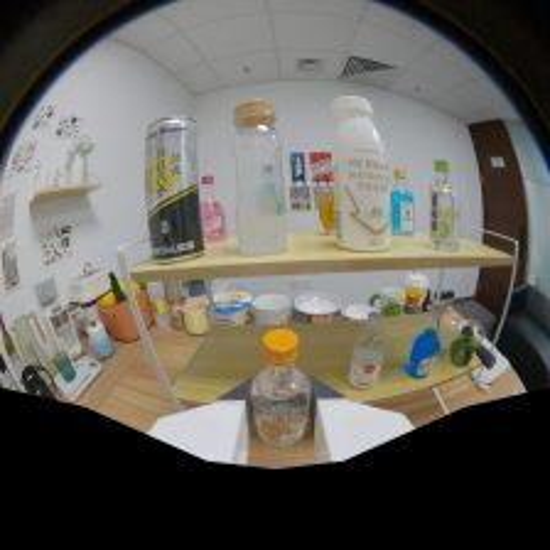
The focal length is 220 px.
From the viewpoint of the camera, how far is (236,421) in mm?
74

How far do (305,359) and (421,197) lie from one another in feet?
7.402

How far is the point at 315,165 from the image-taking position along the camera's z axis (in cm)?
174.6

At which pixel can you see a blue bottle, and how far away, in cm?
(423, 352), 20.2 cm

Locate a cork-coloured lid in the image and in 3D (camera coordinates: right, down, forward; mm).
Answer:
(256, 114), at (-16, -139, 144)

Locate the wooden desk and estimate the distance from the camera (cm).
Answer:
(123, 381), 40.9 cm

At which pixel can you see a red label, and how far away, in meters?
(367, 357), 0.204 meters

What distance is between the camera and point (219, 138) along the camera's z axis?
1716mm

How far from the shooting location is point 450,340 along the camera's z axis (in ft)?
0.871

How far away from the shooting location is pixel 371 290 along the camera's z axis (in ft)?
6.784

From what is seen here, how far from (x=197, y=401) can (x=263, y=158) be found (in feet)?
0.891

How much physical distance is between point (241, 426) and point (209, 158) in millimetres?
2180

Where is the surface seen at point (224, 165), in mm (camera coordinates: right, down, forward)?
(-477, -1049, 1800)

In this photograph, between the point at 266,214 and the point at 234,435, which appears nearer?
the point at 234,435

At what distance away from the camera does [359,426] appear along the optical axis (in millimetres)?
63

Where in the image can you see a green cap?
(443,165)

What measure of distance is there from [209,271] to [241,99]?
2.281 metres

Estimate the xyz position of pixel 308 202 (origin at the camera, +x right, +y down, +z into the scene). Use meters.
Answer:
(0.300, -0.673, 1.857)

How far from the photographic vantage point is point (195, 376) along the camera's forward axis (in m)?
0.264

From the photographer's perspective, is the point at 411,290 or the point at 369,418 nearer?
the point at 369,418

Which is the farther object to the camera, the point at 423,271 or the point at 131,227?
the point at 423,271

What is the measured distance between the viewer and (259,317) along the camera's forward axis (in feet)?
2.054

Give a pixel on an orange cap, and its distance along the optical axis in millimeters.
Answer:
(281, 347), 91 millimeters
